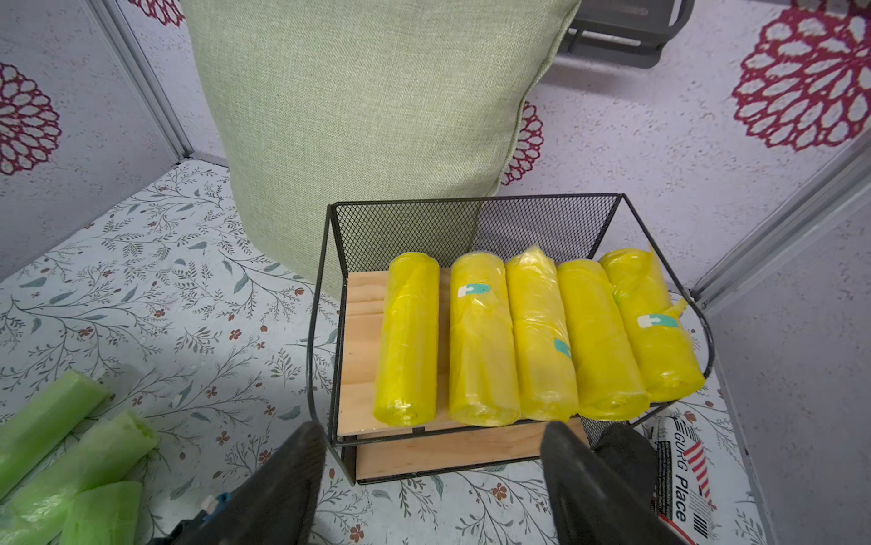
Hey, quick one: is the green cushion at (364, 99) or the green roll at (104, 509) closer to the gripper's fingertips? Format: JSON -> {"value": "green cushion"}
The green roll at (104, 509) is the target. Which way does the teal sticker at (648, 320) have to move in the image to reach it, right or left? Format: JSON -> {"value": "left"}
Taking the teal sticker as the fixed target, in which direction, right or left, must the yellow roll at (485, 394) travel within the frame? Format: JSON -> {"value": "right"}
